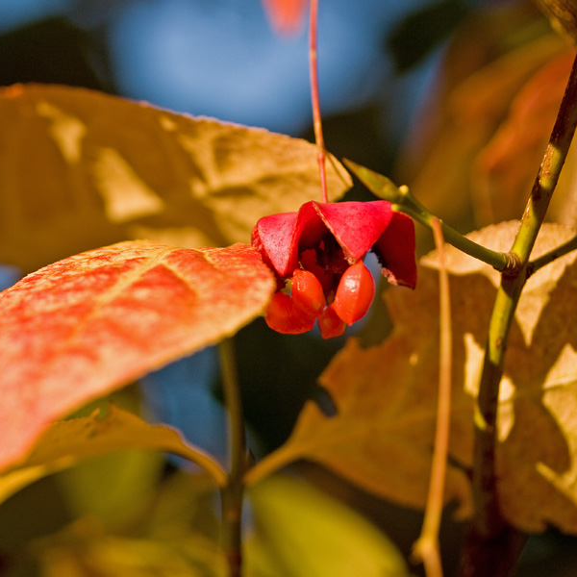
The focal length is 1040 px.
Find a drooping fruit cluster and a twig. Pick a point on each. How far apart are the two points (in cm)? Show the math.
Drooping fruit cluster: at (332, 262), depth ≈ 11.7 cm
Twig: at (428, 216), depth ≈ 10.4 cm
Offset in the image plane ≈ 0.9 cm
Depth offset = 11.7 − 10.4 = 1.3 cm
Distance = √(offset in the image plane² + depth offset²) = √(0.9² + 1.3²) = 1.6 cm
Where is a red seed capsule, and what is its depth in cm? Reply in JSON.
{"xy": [354, 293], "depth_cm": 11.0}
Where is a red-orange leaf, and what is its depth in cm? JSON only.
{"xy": [99, 331], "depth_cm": 9.2}
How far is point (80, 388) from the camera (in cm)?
8.6
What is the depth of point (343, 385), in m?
0.15
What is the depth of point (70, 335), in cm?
9.3
